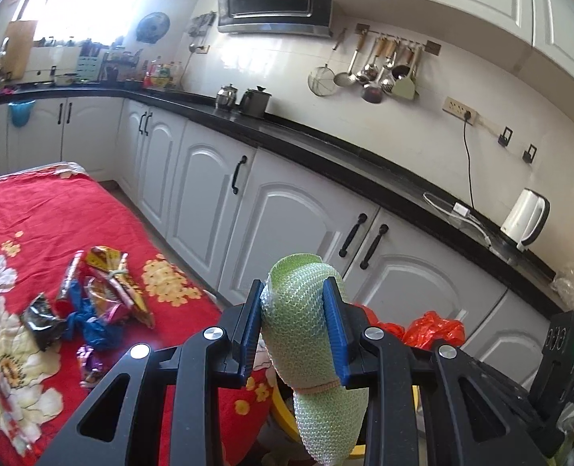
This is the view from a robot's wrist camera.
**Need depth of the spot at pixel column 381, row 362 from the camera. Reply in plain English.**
It's 62 millimeters away.

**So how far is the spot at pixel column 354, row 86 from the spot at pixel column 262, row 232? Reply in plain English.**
841 millimeters or so.

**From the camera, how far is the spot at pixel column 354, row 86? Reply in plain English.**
Approximately 1000 millimeters.

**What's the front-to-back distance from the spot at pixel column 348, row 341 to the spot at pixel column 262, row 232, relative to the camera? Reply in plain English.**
683 millimeters behind.

